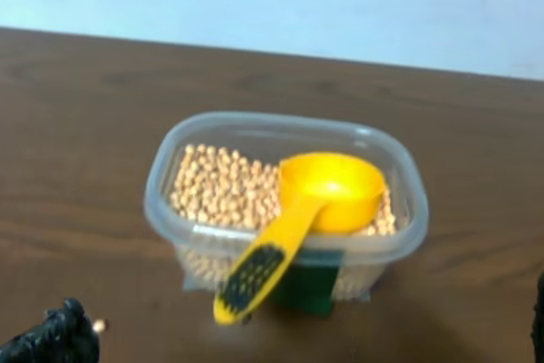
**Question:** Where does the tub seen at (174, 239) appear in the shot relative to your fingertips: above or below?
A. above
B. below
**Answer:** A

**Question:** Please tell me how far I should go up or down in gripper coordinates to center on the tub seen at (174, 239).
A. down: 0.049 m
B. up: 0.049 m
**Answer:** A

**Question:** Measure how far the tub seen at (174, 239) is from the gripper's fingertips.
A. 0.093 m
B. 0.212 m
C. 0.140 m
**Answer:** C

